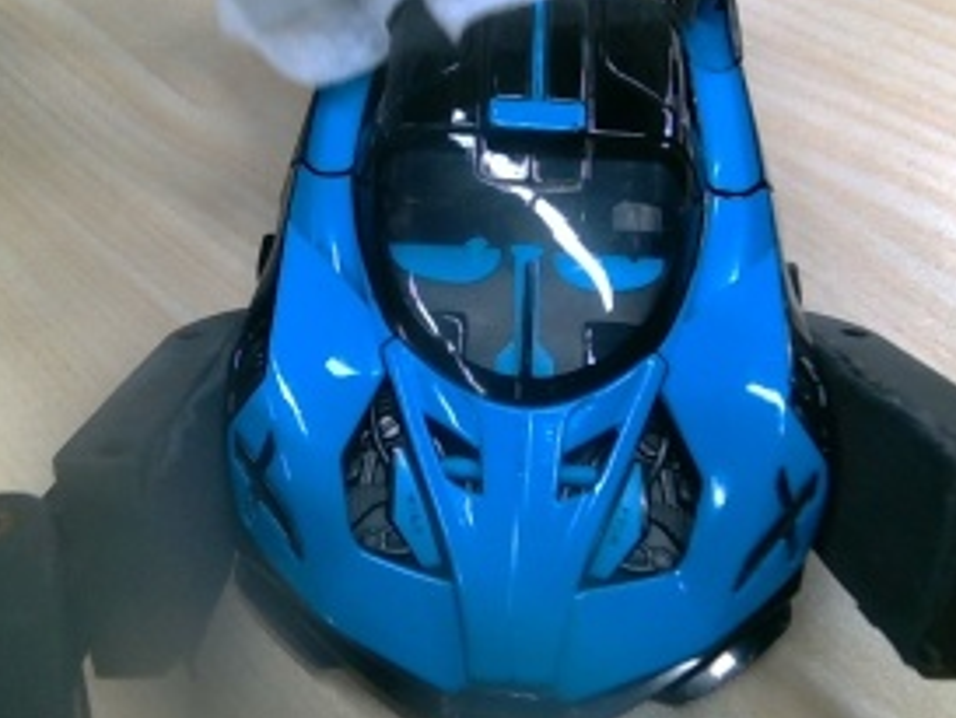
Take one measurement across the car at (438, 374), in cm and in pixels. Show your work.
Actual size ≈ 5.8 cm
Edge pixels: (230, 408), (800, 317)
Size in the image = √((800 - 230)² + (408 - 317)²) = 577 px
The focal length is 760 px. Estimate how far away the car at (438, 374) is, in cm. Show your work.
Depth = focal length × actual size / size in the image = 760 × 5.8 / 577 = 7.6 cm
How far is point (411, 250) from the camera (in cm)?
8.2
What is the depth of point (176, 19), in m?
0.153
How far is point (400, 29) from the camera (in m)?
0.090
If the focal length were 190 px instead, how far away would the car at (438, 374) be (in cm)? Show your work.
Depth = focal length × actual size / size in the image = 190 × 5.8 / 577 = 1.9 cm
